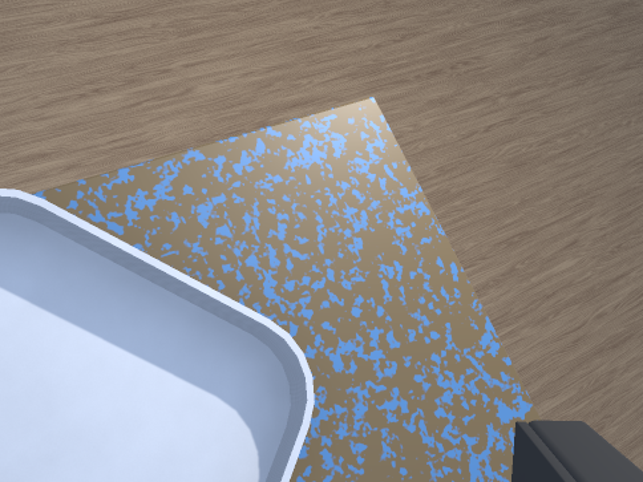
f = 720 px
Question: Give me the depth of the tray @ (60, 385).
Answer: Approximately 41 centimetres

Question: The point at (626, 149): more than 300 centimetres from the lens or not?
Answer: No

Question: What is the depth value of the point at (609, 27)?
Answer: Approximately 213 centimetres

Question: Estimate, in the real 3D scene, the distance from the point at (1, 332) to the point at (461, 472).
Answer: Approximately 31 centimetres

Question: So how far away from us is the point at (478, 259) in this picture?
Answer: Approximately 165 centimetres

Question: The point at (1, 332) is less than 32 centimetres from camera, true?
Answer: No

